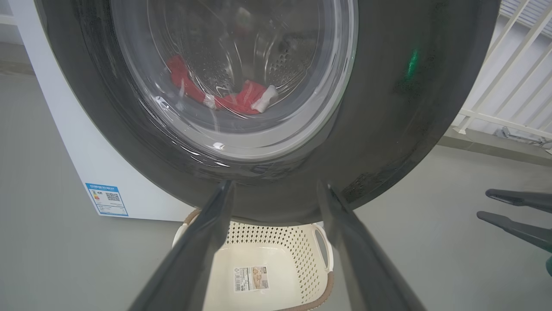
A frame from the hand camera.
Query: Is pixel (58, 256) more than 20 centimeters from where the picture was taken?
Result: yep
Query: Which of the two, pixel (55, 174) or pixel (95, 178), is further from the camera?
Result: pixel (55, 174)
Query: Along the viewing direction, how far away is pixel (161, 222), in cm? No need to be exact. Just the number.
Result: 55
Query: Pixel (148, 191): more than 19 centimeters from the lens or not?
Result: yep
